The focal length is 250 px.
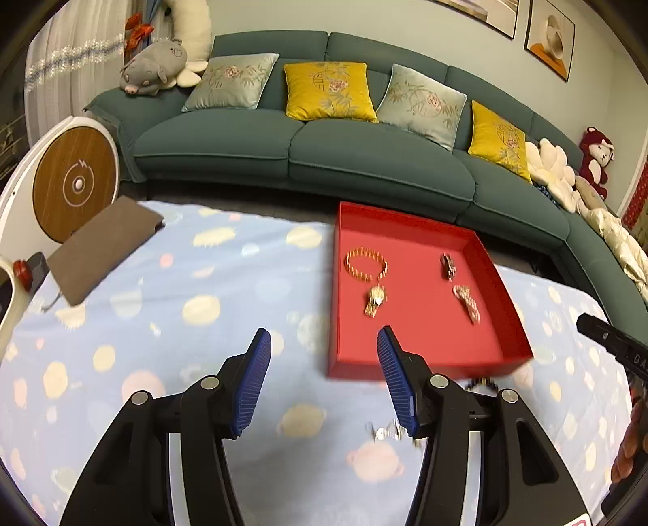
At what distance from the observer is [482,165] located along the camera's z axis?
91.2cm

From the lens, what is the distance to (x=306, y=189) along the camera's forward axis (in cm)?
91.1

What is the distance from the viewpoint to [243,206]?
3.568 ft

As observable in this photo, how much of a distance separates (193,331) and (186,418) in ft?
0.671

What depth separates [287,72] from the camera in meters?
0.954

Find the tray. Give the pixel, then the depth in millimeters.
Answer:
(420,317), 293 millimeters

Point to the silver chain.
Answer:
[385,431]

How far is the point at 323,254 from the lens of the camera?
34.5 centimetres

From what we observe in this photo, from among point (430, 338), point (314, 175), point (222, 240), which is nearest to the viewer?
point (430, 338)

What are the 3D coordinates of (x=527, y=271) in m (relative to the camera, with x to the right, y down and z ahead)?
(1.157, -0.004, 1.099)

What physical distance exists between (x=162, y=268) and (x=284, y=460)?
0.267 metres

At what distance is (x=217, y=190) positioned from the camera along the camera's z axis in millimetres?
1157

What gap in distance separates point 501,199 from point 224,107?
129.5 centimetres

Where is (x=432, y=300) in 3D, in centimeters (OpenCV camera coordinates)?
(14.5, 3.9, 31.7)

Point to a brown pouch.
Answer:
(105, 247)

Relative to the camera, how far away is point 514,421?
5.0 centimetres

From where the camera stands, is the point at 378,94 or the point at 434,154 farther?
the point at 378,94

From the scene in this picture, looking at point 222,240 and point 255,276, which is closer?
point 255,276

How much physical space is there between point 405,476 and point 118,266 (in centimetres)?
42.9

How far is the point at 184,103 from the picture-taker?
0.940 m
